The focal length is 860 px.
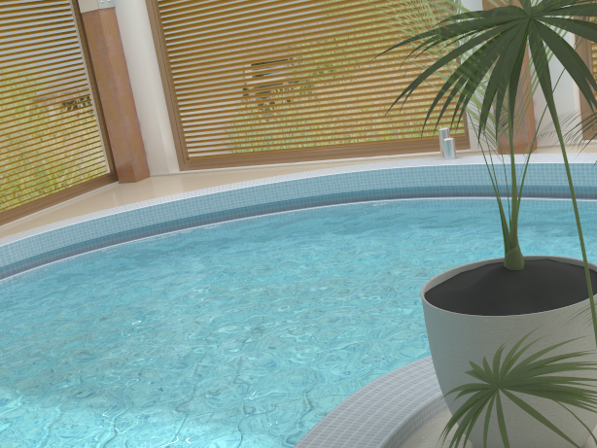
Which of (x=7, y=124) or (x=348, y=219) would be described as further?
(x=7, y=124)

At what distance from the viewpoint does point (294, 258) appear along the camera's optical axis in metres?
7.31

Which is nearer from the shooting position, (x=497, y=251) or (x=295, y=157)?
(x=497, y=251)

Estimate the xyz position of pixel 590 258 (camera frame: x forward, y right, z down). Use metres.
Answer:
(6.13, 2.01, 0.24)

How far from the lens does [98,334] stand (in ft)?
20.4

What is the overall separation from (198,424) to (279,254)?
3.14 metres

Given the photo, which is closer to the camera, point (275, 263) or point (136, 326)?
point (136, 326)

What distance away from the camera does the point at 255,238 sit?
8.22 meters

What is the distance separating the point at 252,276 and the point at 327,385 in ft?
7.76

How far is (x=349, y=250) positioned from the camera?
730cm

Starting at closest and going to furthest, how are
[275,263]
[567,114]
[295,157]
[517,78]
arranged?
[517,78] → [275,263] → [567,114] → [295,157]

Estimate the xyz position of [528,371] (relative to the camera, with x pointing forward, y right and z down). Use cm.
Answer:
(225, 59, 38)

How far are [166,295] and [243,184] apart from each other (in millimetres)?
2578

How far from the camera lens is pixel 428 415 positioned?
3.64m

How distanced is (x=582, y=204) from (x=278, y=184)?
301cm

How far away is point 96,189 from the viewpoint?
10.8 m

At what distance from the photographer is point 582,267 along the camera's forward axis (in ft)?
10.9

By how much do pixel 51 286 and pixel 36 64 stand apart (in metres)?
8.65

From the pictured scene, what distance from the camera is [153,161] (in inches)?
441

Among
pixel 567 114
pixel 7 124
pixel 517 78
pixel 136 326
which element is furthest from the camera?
pixel 7 124

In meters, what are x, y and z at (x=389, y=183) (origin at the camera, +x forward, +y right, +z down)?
(8.73, 0.90, -0.41)

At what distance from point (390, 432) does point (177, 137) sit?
8230 mm

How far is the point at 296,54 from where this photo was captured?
406 inches
